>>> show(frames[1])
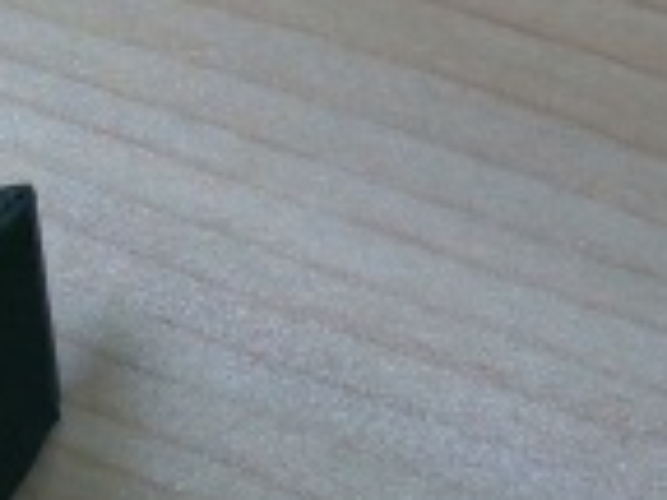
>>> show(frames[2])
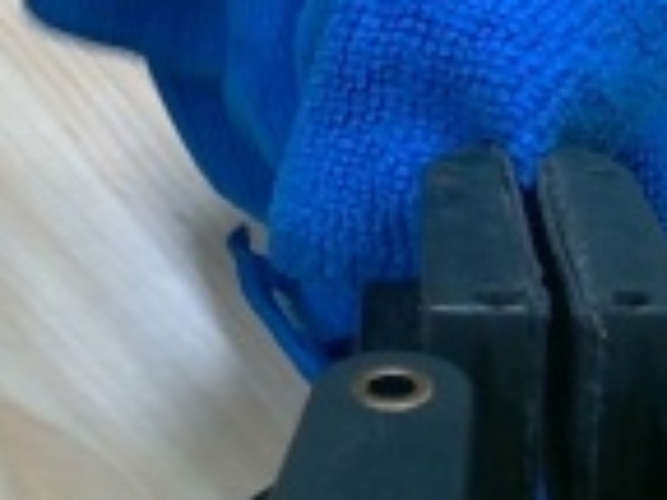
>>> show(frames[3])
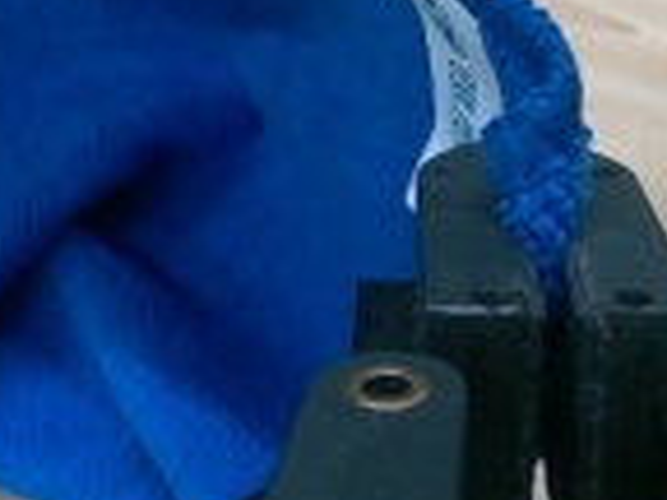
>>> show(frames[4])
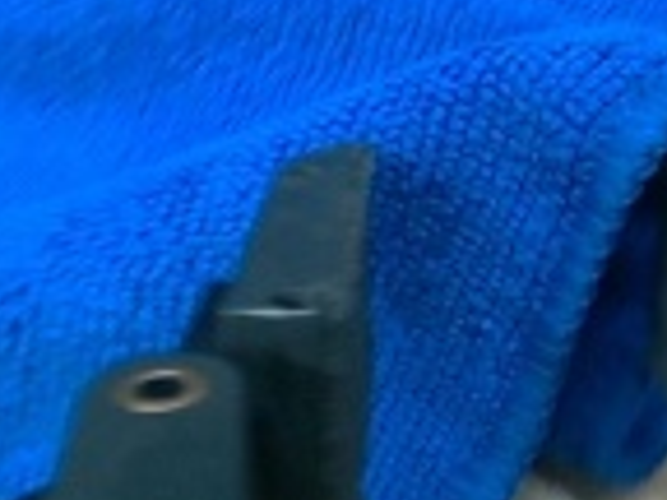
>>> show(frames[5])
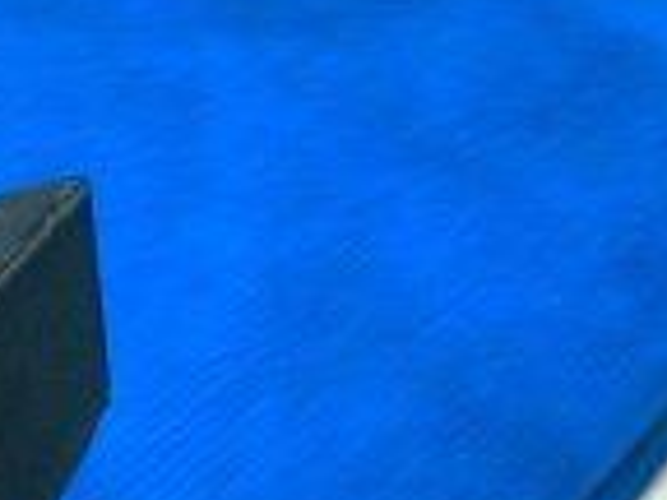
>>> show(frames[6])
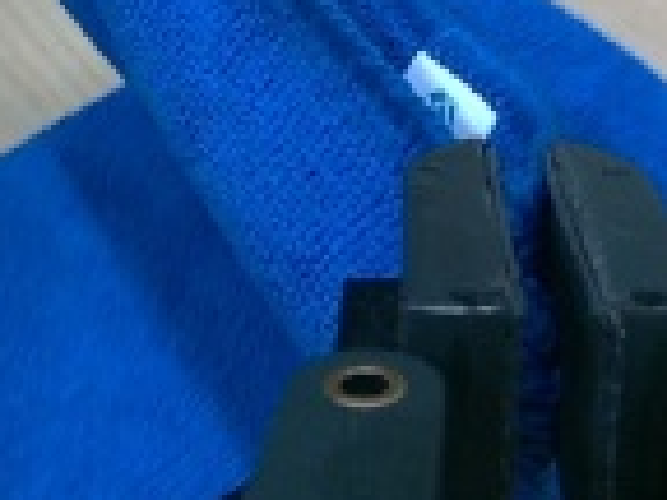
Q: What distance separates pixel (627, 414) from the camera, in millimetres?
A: 74 millimetres
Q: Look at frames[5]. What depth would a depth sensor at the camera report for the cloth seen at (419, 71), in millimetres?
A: 171 millimetres
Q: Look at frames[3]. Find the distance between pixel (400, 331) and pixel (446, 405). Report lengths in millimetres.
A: 19 millimetres
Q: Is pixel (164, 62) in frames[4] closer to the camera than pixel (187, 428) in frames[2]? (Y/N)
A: Y
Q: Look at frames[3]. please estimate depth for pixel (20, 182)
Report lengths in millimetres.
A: 233 millimetres
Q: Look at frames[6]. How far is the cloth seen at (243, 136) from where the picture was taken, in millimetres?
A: 136 millimetres
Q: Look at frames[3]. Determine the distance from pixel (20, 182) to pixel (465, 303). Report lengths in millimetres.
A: 176 millimetres
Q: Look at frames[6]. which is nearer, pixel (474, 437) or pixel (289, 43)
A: pixel (474, 437)
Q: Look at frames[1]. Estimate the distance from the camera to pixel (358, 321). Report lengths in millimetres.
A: 103 millimetres
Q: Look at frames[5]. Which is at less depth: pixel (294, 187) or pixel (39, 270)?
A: pixel (39, 270)
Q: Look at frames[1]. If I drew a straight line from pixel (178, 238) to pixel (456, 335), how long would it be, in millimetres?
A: 31 millimetres
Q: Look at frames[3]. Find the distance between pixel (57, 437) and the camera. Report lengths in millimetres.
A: 231 millimetres
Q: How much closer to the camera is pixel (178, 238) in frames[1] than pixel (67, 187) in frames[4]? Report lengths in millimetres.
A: 43 millimetres
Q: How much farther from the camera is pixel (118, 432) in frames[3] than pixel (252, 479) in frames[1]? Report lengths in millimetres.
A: 130 millimetres
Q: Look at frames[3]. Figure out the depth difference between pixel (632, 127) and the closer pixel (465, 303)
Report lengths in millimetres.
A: 201 millimetres
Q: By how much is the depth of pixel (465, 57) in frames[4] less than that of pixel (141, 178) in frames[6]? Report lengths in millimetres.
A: 107 millimetres
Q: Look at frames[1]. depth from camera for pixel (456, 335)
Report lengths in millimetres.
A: 101 millimetres
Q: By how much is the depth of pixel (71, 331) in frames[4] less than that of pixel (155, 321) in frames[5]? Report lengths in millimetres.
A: 31 millimetres
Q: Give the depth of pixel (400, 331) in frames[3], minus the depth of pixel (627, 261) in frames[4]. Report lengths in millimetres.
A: -25 millimetres
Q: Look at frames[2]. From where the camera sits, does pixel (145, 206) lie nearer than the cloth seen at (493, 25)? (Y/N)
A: N
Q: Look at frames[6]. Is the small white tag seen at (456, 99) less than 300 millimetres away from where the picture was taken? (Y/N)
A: Y
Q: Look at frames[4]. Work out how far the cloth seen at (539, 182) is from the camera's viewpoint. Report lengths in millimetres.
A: 98 millimetres
